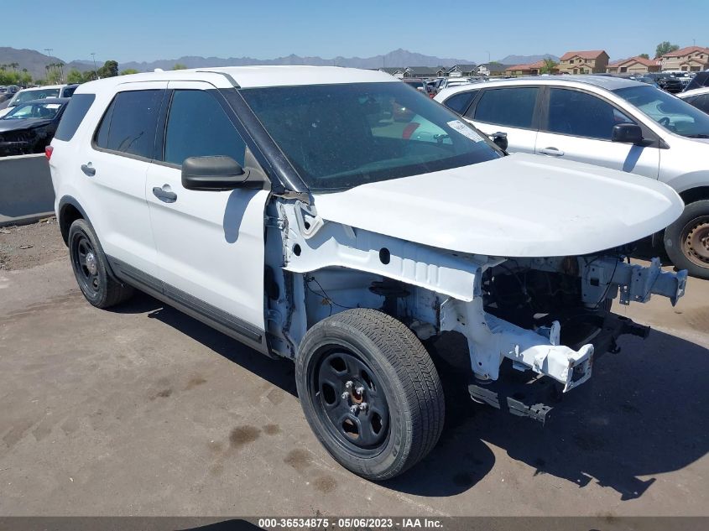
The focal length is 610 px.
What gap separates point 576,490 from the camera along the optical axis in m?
3.03

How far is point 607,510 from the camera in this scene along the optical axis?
2891 mm

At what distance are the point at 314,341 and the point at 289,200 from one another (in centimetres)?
73

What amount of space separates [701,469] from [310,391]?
6.79ft

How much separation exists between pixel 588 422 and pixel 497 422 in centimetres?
53

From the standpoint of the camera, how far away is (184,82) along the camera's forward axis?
156 inches

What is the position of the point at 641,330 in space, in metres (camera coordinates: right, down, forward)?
(1.62, 0.37, 3.44)

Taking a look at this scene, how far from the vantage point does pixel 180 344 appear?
479 centimetres

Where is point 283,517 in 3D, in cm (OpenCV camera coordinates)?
(-34, 120, 291)

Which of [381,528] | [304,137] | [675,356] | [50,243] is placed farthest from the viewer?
[50,243]

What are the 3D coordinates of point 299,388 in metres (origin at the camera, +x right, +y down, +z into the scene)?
(-0.30, 0.66, 3.29)

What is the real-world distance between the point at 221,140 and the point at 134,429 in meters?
1.80

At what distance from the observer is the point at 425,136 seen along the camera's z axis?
3939 mm

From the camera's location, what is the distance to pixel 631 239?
2.68 meters

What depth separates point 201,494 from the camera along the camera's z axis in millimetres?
3084

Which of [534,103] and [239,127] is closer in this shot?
[239,127]

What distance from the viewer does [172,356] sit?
15.0 ft

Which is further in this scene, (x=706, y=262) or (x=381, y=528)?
(x=706, y=262)

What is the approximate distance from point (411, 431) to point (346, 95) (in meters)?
2.14

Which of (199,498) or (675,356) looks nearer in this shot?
(199,498)

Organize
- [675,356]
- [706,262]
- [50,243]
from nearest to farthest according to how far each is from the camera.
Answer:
[675,356] < [706,262] < [50,243]

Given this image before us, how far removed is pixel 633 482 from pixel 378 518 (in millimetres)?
1308

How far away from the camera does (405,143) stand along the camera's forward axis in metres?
3.78
